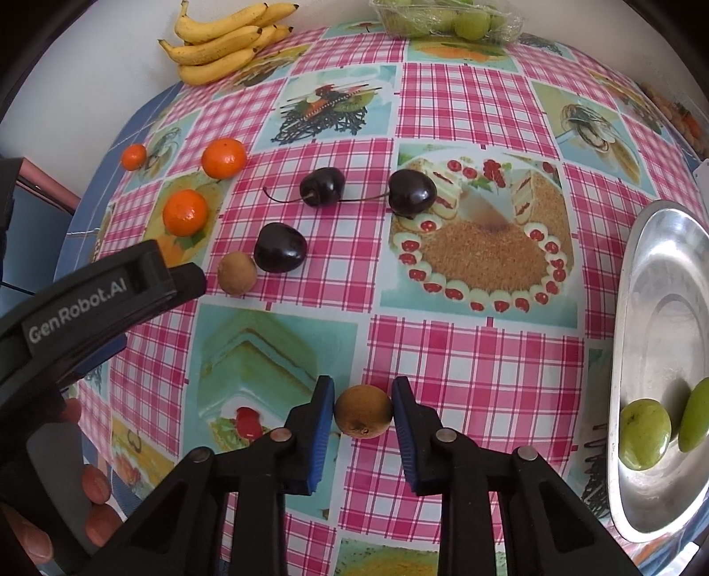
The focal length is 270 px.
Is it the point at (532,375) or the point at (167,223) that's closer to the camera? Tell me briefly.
The point at (532,375) is nearer the lens.
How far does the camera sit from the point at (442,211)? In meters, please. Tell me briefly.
0.144 m, roughly.
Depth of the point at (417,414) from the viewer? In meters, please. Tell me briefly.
About 0.092 m from the camera.
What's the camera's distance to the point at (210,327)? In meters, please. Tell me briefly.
0.160 m, roughly.
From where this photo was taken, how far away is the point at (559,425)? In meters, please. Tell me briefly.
The depth is 0.107 m.
